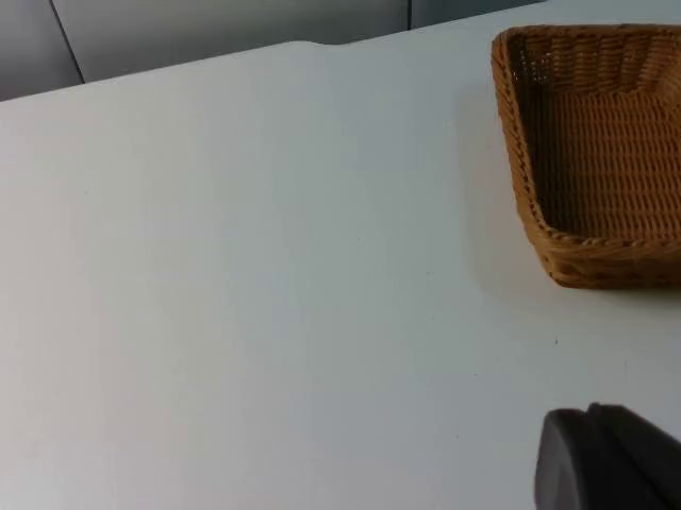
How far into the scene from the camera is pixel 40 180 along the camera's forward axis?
2.053 ft

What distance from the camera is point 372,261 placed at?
1.745ft

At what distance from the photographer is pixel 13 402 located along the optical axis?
464 millimetres

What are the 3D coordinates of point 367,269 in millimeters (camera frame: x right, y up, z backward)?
(19, -2, -527)

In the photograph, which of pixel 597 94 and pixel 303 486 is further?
pixel 597 94

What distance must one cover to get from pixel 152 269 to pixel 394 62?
365 mm

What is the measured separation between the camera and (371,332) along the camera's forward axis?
1.597 feet

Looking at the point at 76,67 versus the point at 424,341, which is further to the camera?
the point at 76,67

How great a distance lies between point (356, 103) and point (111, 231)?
0.915ft

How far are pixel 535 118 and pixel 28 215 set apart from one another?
0.482m

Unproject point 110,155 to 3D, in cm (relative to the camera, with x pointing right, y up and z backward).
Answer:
(-23.0, 10.9, -64.5)

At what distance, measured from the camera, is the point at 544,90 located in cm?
65.6

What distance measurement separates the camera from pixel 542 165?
59.1 centimetres

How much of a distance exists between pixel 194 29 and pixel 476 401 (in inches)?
21.75

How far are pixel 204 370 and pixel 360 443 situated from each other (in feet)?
0.415

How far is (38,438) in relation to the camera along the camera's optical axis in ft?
1.459

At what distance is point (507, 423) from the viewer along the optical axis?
0.433m

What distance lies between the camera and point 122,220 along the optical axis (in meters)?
0.582

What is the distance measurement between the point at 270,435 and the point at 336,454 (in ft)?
0.152

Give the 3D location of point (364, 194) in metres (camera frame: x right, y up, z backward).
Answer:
(0.018, 0.065, -0.587)
